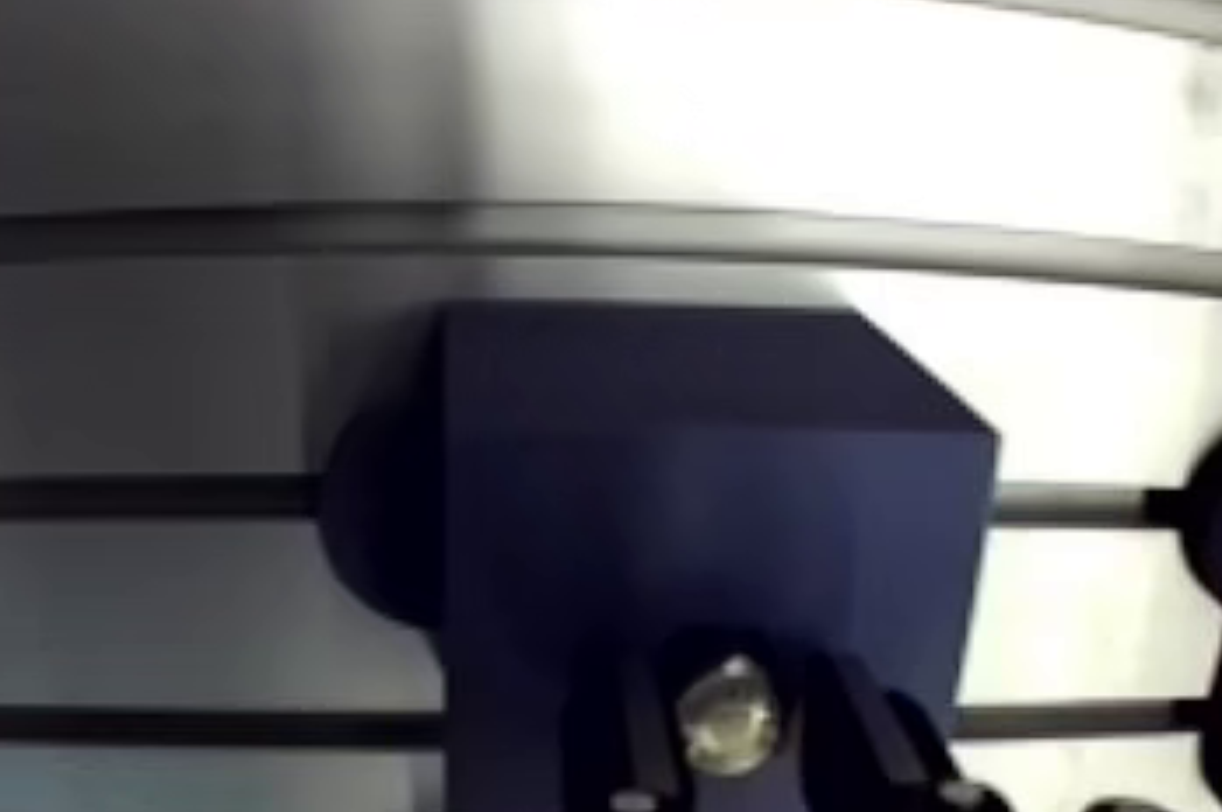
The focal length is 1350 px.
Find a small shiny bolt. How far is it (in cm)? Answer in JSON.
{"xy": [730, 712], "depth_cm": 17.9}
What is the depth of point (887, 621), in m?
0.18
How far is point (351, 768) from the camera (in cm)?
27.2
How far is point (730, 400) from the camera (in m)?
0.18
